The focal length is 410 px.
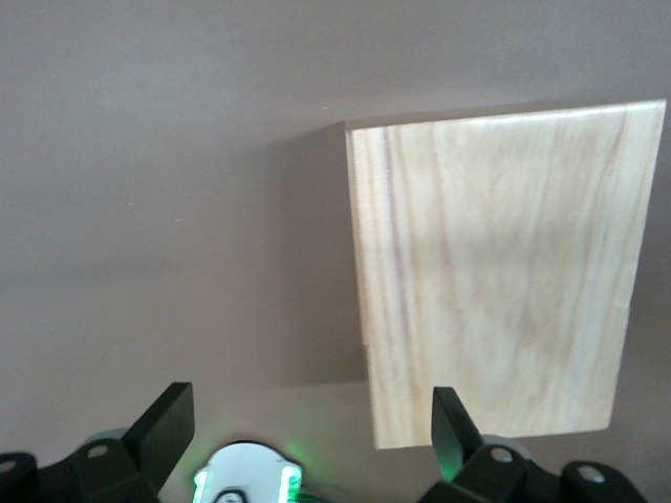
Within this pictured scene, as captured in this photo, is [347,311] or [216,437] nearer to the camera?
[347,311]

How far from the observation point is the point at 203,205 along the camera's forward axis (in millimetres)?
567

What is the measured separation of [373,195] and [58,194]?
18.44 inches

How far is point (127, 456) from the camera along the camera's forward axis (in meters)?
0.104

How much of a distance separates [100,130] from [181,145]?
4.23 inches

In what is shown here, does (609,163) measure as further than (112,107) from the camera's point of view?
No

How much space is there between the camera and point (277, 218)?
57.5 cm

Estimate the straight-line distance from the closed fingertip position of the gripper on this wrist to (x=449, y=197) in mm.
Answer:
245

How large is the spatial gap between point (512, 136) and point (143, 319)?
0.568 metres

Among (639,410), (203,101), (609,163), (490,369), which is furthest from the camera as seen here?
(639,410)

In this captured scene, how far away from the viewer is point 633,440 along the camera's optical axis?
2.365 ft

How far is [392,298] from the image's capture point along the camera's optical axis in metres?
0.387

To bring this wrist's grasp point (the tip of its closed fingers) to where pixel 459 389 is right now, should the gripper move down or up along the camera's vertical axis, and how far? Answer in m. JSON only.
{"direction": "down", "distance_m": 0.078}

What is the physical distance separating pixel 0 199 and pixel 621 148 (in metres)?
0.743

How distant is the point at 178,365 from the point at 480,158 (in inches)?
21.86

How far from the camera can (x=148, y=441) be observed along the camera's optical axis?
11.6cm

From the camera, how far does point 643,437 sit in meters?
0.719

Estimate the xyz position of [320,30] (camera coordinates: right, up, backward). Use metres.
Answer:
(-0.023, 0.276, -0.495)

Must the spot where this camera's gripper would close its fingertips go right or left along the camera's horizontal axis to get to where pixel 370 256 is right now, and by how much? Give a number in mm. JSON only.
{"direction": "right", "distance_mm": 39}

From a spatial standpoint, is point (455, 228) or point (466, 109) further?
point (466, 109)

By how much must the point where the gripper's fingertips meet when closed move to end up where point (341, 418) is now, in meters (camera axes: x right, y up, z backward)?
(0.015, -0.217, -0.530)

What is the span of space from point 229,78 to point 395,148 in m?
0.288

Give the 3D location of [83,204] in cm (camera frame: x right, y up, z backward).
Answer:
(-35.7, 7.2, -56.4)

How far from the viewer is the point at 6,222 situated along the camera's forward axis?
1.874 feet

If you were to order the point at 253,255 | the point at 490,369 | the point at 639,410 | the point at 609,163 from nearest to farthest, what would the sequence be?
the point at 609,163 < the point at 490,369 < the point at 253,255 < the point at 639,410

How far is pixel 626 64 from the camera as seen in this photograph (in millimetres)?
513

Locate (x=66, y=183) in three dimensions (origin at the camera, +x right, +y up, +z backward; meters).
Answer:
(-0.374, 0.099, -0.554)
